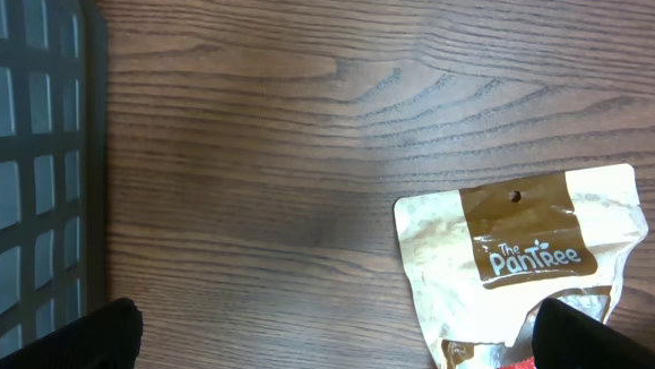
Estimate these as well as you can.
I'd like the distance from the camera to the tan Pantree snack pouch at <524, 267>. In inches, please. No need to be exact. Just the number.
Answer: 10
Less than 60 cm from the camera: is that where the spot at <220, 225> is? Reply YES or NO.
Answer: YES.
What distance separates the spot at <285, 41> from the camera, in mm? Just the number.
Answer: 230
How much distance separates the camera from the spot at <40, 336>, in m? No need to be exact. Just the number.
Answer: 0.17
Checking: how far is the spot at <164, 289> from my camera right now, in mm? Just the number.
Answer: 257
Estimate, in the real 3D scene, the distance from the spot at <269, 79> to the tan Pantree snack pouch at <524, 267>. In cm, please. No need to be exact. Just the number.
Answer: 21
